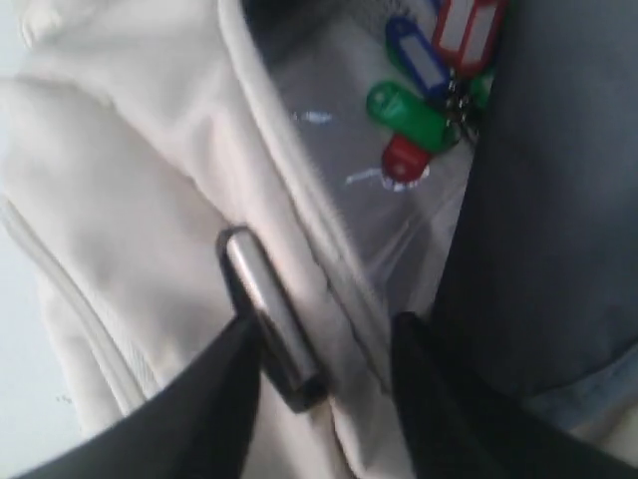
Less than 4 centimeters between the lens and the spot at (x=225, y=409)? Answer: No.
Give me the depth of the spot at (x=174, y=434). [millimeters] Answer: 70 millimeters.
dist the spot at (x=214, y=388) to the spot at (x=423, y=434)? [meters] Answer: 0.04 meters.
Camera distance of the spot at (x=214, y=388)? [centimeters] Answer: 8 centimeters.
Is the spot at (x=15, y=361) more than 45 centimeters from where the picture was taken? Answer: No.
